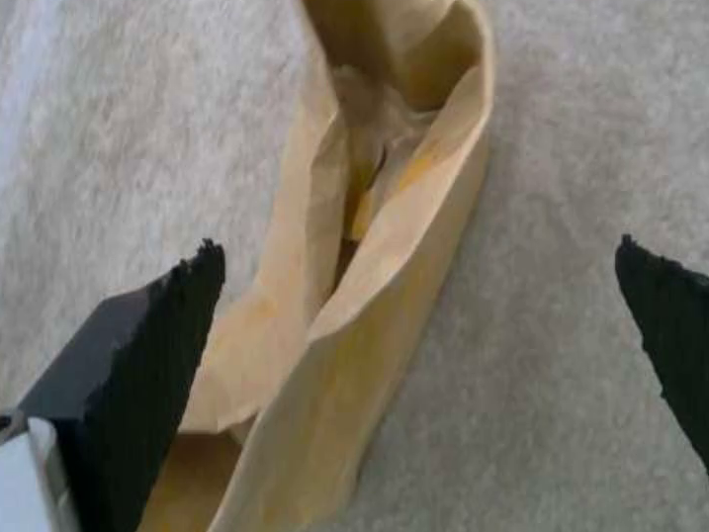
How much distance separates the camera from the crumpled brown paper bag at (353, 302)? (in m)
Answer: 0.134 metres
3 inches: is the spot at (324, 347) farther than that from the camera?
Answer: yep
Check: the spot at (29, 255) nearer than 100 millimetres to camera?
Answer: nope
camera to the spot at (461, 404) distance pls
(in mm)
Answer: 177 millimetres
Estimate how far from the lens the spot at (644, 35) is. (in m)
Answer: 0.171 metres
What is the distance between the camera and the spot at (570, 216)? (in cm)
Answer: 17.1 centimetres
